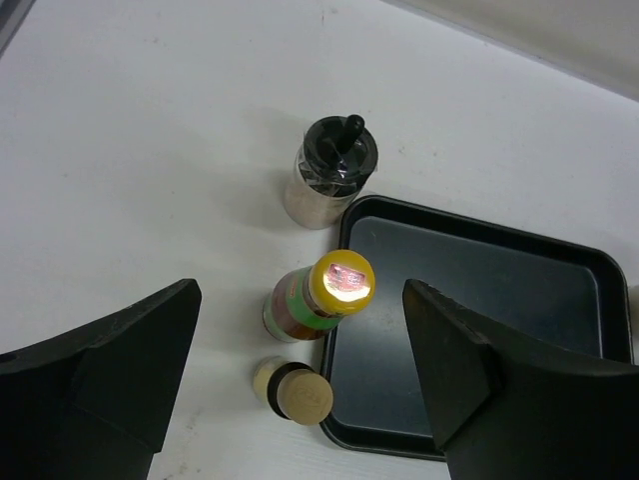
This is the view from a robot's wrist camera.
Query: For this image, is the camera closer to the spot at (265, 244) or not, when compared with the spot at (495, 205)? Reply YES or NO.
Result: YES
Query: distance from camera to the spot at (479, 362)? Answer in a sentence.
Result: I'd estimate 8.1 cm.
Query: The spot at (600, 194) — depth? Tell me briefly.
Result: About 49.5 cm from the camera.
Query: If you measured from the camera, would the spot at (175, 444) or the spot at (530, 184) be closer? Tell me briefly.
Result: The spot at (175, 444).
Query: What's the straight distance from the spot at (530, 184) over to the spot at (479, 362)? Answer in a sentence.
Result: It comes to 46.8 cm.
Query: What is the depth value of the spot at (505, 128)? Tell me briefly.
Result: About 49.1 cm from the camera.
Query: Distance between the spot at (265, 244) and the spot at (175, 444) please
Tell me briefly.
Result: Close to 19.2 cm.
